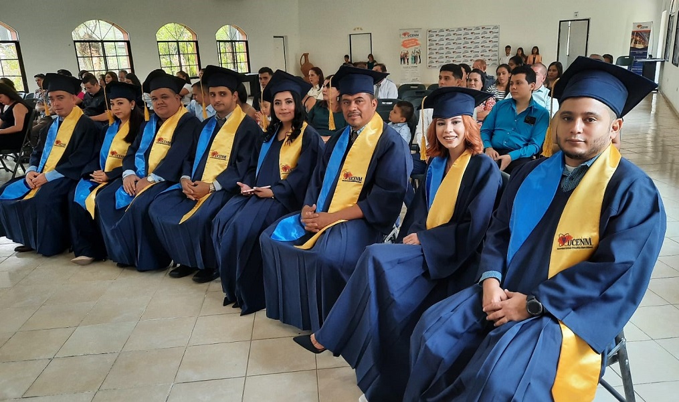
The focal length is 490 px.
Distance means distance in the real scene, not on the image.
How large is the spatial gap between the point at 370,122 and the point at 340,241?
2.27ft

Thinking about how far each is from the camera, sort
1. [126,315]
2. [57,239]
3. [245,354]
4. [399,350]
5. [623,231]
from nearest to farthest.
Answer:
[623,231] < [399,350] < [245,354] < [126,315] < [57,239]

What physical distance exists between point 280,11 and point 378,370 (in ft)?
51.6

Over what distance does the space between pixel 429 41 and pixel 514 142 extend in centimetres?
1291

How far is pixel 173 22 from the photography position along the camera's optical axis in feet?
43.7

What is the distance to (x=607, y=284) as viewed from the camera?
4.86 ft

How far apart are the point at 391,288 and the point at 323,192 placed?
36.9 inches

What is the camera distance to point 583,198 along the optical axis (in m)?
1.59

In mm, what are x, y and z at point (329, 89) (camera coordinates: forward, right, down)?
(3945, -81, -904)

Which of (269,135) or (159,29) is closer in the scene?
(269,135)

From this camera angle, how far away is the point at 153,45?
42.2 feet

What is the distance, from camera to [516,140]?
371cm

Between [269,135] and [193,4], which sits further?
[193,4]

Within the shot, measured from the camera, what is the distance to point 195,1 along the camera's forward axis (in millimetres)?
13711

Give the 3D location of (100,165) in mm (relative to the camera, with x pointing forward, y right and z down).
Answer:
(4121, -2023, -300)

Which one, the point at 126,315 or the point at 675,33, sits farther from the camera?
the point at 675,33

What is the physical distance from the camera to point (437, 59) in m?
15.8

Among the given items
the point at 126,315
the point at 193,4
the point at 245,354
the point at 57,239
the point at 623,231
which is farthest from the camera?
the point at 193,4

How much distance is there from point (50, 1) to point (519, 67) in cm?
1099

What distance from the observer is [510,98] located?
12.7 ft

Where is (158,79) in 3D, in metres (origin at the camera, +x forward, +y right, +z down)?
(3.63, -1.34, -0.90)

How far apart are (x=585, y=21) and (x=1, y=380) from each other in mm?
16221

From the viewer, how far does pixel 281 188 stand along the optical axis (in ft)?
10.2
